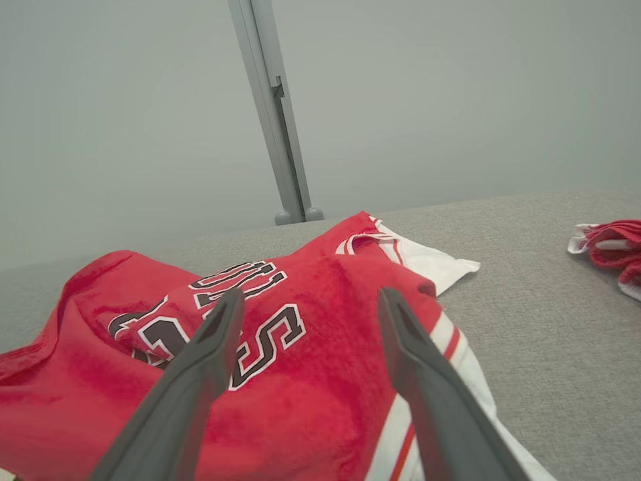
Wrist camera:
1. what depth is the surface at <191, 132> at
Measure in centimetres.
around 67.7 cm
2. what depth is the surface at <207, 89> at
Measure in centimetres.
around 63.7 cm
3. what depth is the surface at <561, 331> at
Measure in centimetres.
around 21.1 cm
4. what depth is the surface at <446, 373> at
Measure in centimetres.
around 7.3 cm
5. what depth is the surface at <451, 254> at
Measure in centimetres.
around 29.7 cm
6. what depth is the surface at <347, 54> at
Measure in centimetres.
around 59.2 cm
